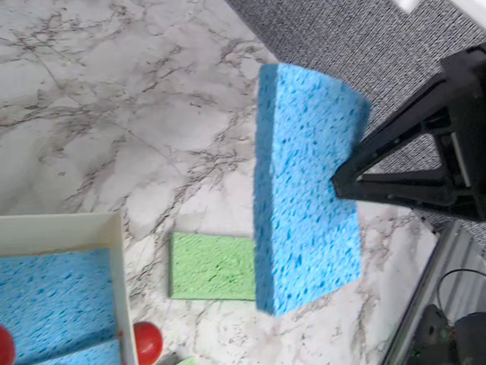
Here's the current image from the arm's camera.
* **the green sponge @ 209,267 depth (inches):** 16
